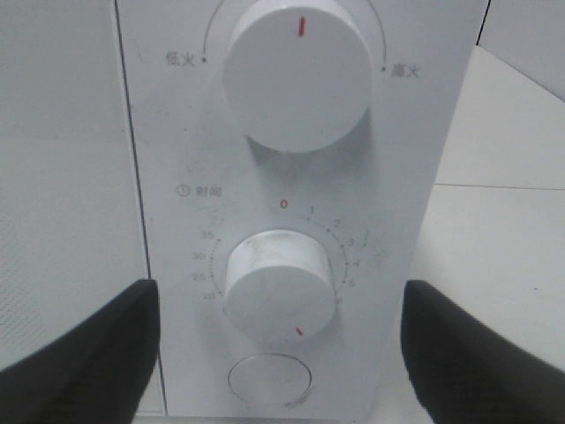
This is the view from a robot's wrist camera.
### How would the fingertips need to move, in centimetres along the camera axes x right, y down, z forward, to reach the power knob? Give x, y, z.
(0.4, -6.0, -1.5)

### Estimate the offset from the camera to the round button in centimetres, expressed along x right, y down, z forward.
(-0.6, 8.0, 19.0)

